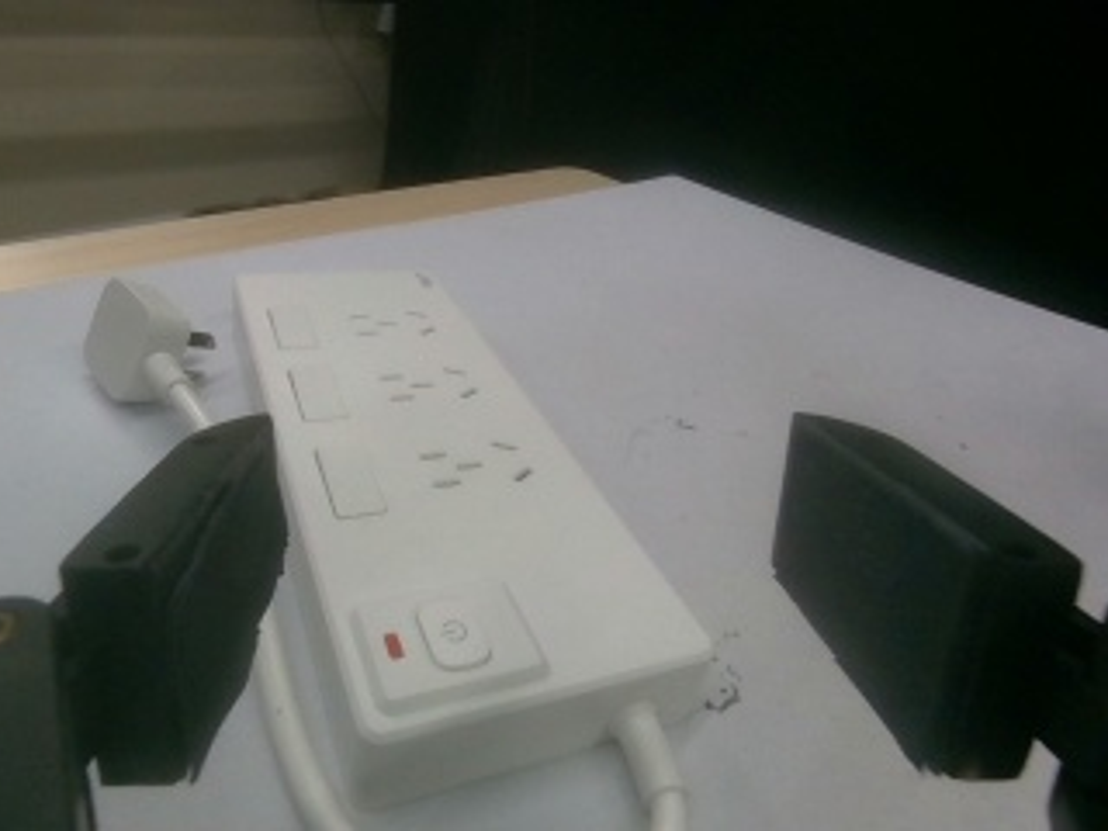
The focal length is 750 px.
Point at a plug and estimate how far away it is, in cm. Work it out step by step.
Location: (136, 337)
Edge pixels: (98, 381), (170, 302)
Span in pixels = √((170 - 98)² + (381 - 302)²) = 107 px
Physical span ≈ 3.8 cm
Depth = focal length · physical span / span in pixels = 750 · 3.8 / 107 = 26.6 cm
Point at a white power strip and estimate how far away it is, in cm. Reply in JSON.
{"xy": [500, 621], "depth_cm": 17.2}
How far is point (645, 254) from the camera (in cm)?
45.4
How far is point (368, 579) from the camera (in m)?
0.178
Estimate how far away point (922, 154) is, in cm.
65.1
